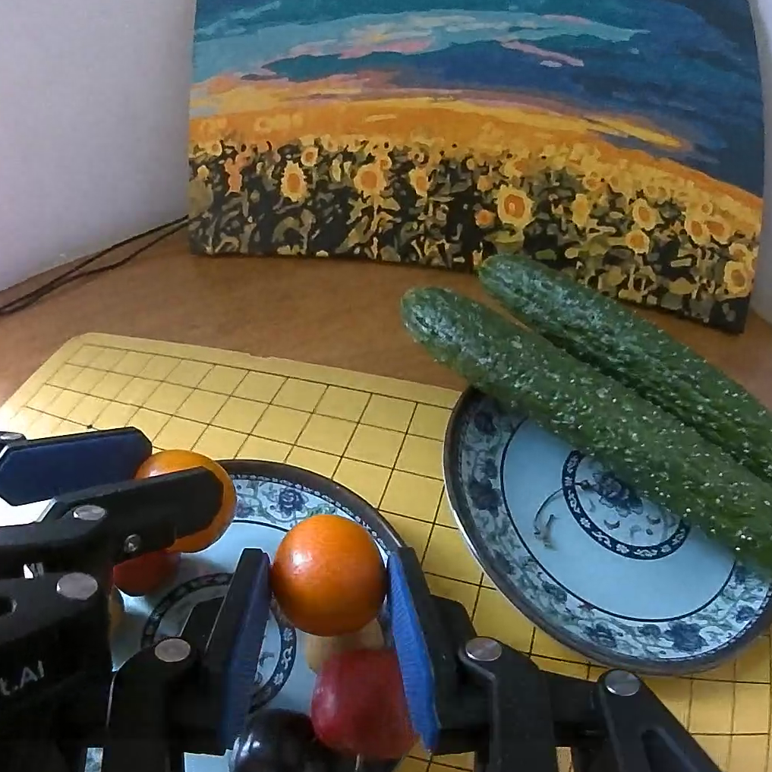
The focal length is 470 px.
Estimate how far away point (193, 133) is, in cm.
33.4
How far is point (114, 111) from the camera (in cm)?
34.5
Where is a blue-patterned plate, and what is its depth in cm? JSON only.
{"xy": [602, 567], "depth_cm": 15.3}
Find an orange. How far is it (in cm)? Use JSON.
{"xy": [328, 570], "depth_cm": 11.2}
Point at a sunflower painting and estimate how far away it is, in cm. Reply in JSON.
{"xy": [404, 97], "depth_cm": 27.8}
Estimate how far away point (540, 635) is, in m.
0.144
